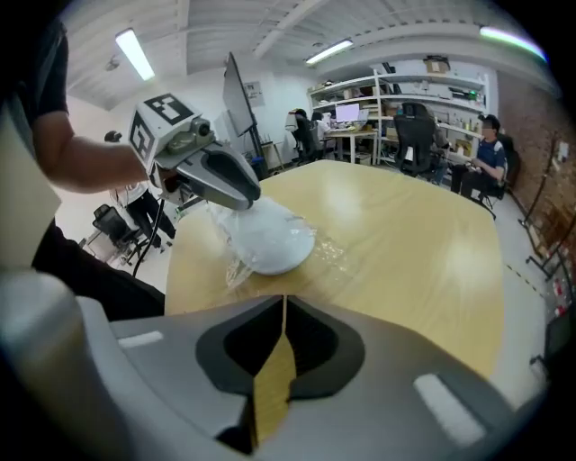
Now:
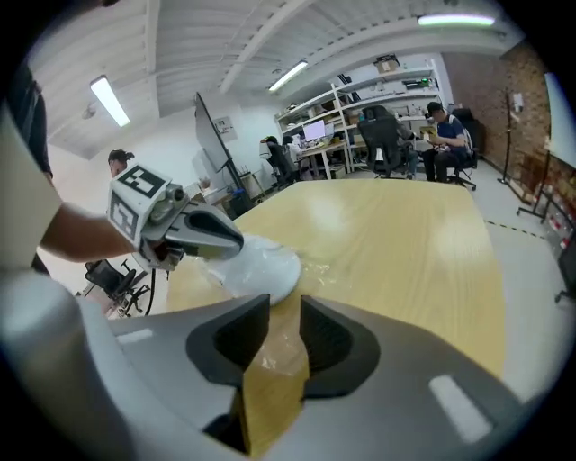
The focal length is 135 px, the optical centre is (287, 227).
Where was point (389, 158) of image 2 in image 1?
[418, 161]
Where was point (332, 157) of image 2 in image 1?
[360, 144]
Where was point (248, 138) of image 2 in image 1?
[276, 107]
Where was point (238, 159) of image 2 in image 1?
[262, 127]
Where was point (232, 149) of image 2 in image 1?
[258, 114]
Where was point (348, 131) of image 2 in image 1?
[382, 122]
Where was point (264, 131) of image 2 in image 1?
[294, 103]
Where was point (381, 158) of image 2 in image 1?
[410, 157]
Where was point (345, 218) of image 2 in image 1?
[367, 206]
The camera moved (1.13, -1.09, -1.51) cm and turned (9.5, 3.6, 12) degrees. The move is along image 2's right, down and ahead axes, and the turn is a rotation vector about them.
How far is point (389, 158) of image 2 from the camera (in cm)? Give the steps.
In image 1: (418, 161)
Lens distortion: too large to triangulate
Estimated depth ≈ 135.1 cm
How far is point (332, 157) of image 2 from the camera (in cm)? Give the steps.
In image 1: (360, 144)
Lens distortion: too large to triangulate
Estimated depth ≈ 333.0 cm
